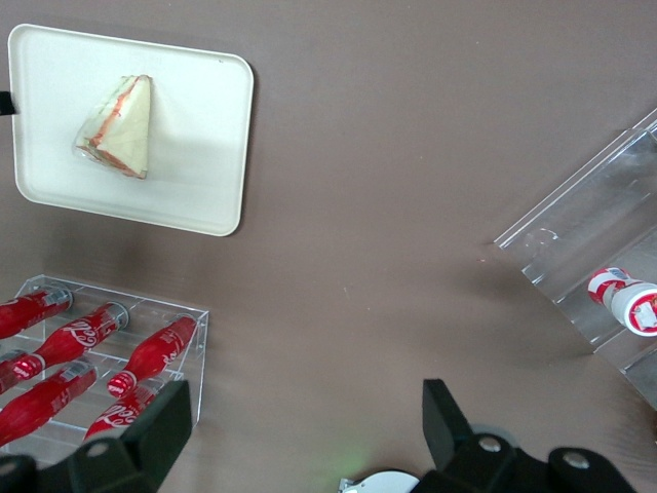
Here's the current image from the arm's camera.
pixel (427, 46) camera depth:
21.0 in
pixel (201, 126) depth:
23.0 in
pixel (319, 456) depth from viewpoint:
27.5 in
